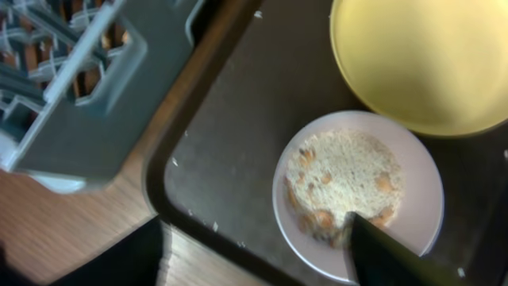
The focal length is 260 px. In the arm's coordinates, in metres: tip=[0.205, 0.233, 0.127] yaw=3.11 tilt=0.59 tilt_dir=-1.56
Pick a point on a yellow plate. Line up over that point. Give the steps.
Yellow plate: pixel (421, 48)
Where the gripper would land: (256, 205)
Error right in the image ≈ 0.154 m
Error up in the image ≈ 0.144 m
Image right, in the arm's axes = (cos(yaw), sin(yaw)) = (cos(3.11), sin(3.11)) = (-1.000, 0.032)
Image up, in the arm's axes = (-sin(yaw), cos(yaw)) = (-0.032, -1.000)
Move = error right × image right + error up × image up = 0.154 × (-1.000, 0.032) + 0.144 × (-0.032, -1.000) = (-0.159, -0.139) m
Target = tip + move = (0.205, 0.233) + (-0.159, -0.139) = (0.046, 0.094) m
Length of the move = √((-0.159)² + (-0.139)²) = 0.211 m
Lined up already (within 0.02 m)? 0.211 ≥ 0.02, so no
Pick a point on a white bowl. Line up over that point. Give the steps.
White bowl: pixel (413, 227)
Where the gripper would land: (256, 205)
Error right in the image ≈ 0.122 m
Error up in the image ≈ -0.014 m
Image right, in the arm's axes = (cos(yaw), sin(yaw)) = (cos(3.11), sin(3.11)) = (-1.000, 0.032)
Image up, in the arm's axes = (-sin(yaw), cos(yaw)) = (-0.032, -1.000)
Move = error right × image right + error up × image up = 0.122 × (-1.000, 0.032) + (-0.014) × (-0.032, -1.000) = (-0.122, 0.018) m
Target = tip + move = (0.205, 0.233) + (-0.122, 0.018) = (0.083, 0.251) m
Length of the move = √((-0.122)² + 0.018²) = 0.123 m
Lined up already (within 0.02 m)? 0.123 ≥ 0.02, so no
